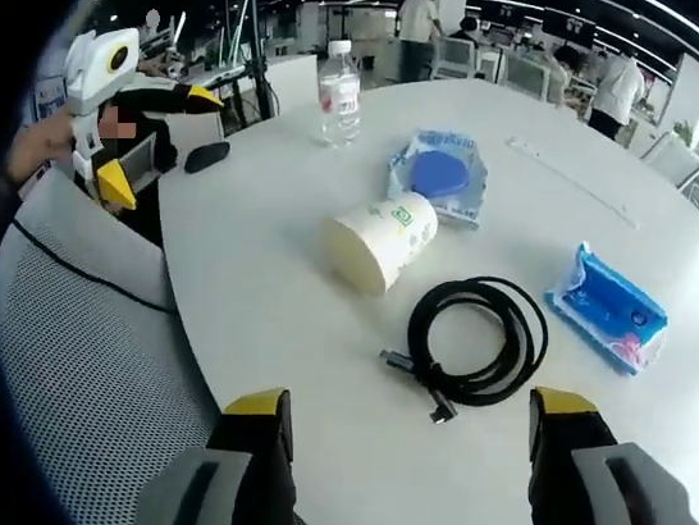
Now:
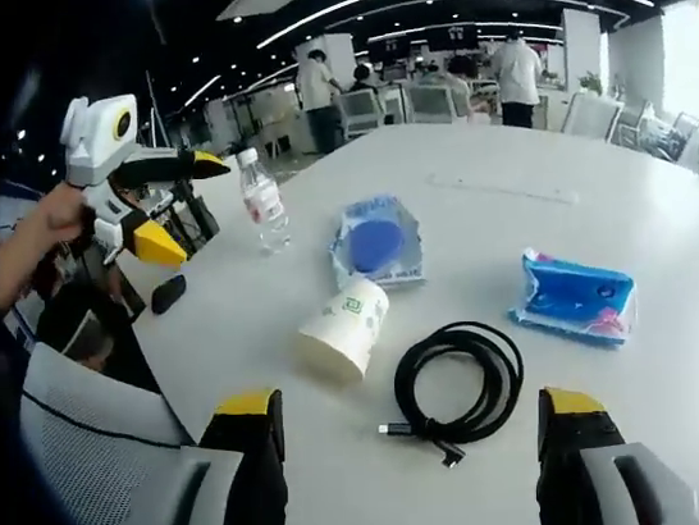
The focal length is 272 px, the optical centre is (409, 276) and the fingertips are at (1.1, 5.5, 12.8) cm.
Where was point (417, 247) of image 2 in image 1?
[480, 193]
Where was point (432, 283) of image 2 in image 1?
[482, 233]
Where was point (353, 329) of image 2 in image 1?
[394, 239]
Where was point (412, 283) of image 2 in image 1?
[465, 223]
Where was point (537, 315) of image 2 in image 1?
[570, 308]
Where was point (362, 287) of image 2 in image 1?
[417, 204]
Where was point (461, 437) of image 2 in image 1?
[459, 395]
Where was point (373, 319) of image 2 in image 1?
[417, 239]
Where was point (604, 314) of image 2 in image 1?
[629, 338]
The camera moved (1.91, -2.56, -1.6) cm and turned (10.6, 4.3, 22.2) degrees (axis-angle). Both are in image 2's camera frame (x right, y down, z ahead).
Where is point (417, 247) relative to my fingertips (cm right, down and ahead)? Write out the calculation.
In image 1: (480, 193)
Lens distortion: too large to triangulate
Estimated depth ≈ 34.5 cm
Right of the camera = (x − centre x) × depth / focal length = (417 − 409) × 34.5 / 272 = 1.0 cm
Down from the camera = (y − centre y) × depth / focal length = (247 − 276) × 34.5 / 272 = -3.7 cm
Offset = (right, down, depth) − fingertips = (1.0, -3.7, 34.5) − (1.1, 5.5, 12.8) = (-0.1, -9.2, 21.7) cm
Is that point where the fingertips would close? no
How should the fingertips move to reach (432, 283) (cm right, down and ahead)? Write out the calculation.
In image 1: (482, 233)
Lens distortion: too large to triangulate
Estimated depth ≈ 31.7 cm
Right of the camera = (x − centre x) × depth / focal length = (432 − 409) × 31.7 / 272 = 2.7 cm
Down from the camera = (y − centre y) × depth / focal length = (283 − 276) × 31.7 / 272 = 0.8 cm
Offset = (right, down, depth) − fingertips = (2.7, 0.8, 31.7) − (1.1, 5.5, 12.8) = (1.6, -4.7, 18.9) cm
Is that point where the fingertips would close? no
